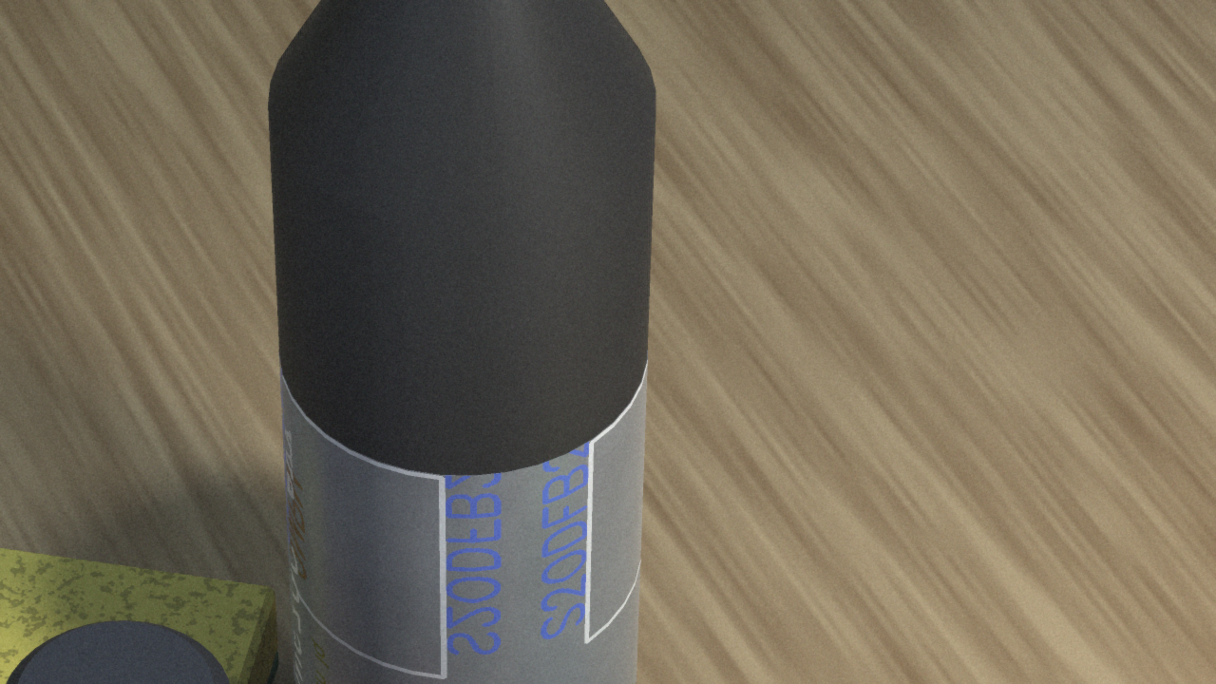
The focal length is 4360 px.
Q1. How far from the camera would you say the spot at pixel (533, 560) is?
A1. Around 103.5 centimeters

Q2. Determine whether the spot at pixel (658, 459) is positioned farther from the camera than the spot at pixel (413, 475).
A2. Yep

Q3. Is it the spot at pixel (150, 275) or the spot at pixel (462, 372) that's closer to the camera?
A3. The spot at pixel (462, 372)

Q4. What's the distance to the spot at pixel (127, 633) from the camera position?
A4. Around 100.1 centimeters

Q5. depth of the spot at pixel (322, 539)
A5. Around 104.7 centimeters

